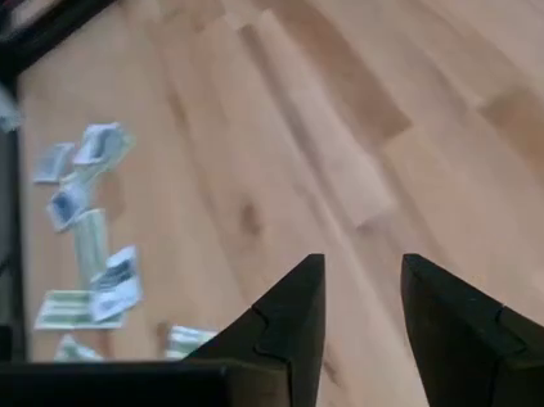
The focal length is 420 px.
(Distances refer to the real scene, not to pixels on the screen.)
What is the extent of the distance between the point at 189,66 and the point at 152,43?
8.9cm

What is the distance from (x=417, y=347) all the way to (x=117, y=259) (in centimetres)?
36.1

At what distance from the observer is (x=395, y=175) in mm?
302

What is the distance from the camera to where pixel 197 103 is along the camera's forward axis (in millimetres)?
443

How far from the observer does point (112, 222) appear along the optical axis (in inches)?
17.00

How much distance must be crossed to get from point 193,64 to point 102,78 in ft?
0.480

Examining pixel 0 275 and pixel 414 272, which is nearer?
pixel 414 272

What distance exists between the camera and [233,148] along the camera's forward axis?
0.393 metres

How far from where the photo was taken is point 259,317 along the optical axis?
0.234ft

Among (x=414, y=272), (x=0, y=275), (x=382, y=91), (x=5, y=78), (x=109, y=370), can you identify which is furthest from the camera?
(x=5, y=78)

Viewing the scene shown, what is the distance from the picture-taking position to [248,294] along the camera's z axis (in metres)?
0.325

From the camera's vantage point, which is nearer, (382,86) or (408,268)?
(408,268)

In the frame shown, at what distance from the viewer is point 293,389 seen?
6.2 centimetres

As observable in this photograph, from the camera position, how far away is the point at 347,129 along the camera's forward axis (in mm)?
339

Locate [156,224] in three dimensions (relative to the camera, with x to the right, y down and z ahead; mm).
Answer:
(-105, 19, 403)

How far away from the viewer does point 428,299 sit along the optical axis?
0.078 metres

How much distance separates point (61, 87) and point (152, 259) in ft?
1.087

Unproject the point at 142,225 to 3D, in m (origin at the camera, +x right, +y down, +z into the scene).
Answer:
(-0.120, 0.020, 0.411)

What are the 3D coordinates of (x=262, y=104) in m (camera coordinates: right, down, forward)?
(-0.007, -0.093, 0.397)

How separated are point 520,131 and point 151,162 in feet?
1.113

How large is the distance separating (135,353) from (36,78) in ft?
1.502

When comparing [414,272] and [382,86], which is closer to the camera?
[414,272]

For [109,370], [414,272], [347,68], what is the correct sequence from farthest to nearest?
[347,68] → [414,272] → [109,370]
